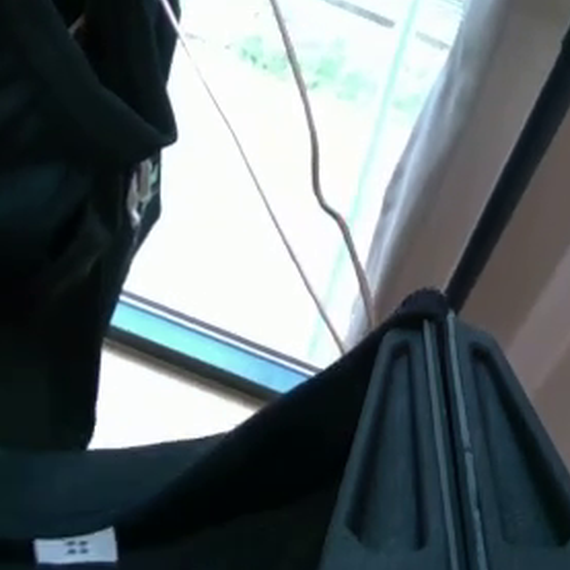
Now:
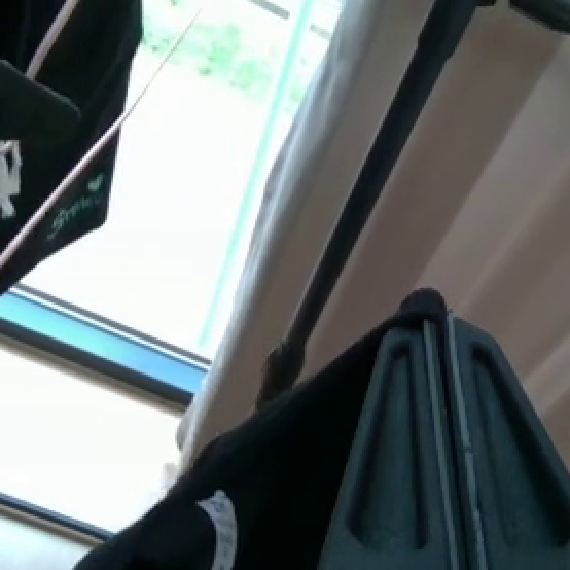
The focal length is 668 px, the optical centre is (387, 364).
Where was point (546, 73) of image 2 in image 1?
out of view
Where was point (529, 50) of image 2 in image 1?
out of view
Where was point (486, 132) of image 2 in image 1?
out of view
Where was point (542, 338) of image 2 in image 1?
out of view
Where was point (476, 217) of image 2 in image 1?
out of view
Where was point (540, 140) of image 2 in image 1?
out of view
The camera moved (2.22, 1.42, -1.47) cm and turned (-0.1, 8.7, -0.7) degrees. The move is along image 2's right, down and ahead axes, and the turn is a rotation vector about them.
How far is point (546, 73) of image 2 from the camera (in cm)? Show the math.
Same point in image 1: out of view, so can't triangulate
Depth ≈ 56.6 cm
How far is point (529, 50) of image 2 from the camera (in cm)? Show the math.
Same point in image 1: out of view, so can't triangulate
Depth ≈ 55.2 cm
